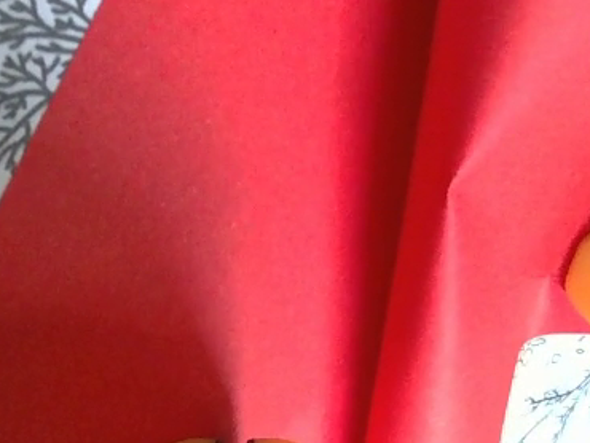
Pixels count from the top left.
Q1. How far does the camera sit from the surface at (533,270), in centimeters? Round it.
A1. 12 cm

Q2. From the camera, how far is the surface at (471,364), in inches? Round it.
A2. 5 in

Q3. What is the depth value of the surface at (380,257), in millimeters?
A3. 101 mm

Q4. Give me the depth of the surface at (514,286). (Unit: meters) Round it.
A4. 0.12 m

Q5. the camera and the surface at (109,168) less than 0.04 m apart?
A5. no

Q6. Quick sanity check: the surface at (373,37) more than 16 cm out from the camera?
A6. no

